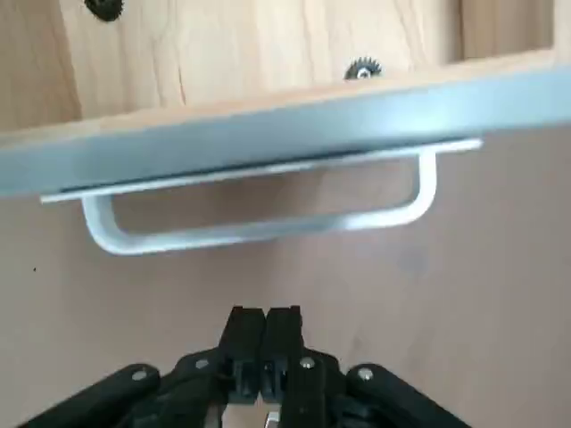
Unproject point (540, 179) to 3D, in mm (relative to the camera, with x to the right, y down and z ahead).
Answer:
(286, -43, 388)

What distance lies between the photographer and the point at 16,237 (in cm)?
46.2

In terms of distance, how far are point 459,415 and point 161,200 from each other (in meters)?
0.47

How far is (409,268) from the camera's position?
41.6 centimetres

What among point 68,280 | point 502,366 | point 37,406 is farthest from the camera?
point 37,406

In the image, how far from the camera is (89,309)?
0.47 metres

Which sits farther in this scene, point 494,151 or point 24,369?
point 24,369

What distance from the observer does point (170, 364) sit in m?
0.46

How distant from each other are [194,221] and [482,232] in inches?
13.64

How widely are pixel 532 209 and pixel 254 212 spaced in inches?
12.74

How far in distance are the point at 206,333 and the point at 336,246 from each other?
20.6cm

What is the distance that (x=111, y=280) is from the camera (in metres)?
0.46

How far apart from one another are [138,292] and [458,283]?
40.5 centimetres

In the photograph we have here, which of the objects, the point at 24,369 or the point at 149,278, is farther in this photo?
the point at 24,369

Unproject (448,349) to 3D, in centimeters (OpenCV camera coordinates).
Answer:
(19.8, 16.4, 42.5)

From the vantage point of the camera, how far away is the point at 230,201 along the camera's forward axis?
16.79 inches

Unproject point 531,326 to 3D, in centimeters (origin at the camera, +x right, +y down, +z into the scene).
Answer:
(29.2, 13.1, 41.1)

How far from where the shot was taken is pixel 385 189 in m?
0.41

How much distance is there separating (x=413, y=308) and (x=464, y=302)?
0.06 metres

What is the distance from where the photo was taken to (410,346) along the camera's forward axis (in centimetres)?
42.9

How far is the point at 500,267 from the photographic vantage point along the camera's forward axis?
1.330 feet

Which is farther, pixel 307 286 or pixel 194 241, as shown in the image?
pixel 307 286

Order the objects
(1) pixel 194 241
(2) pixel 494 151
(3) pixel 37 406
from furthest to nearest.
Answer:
(3) pixel 37 406 > (2) pixel 494 151 > (1) pixel 194 241
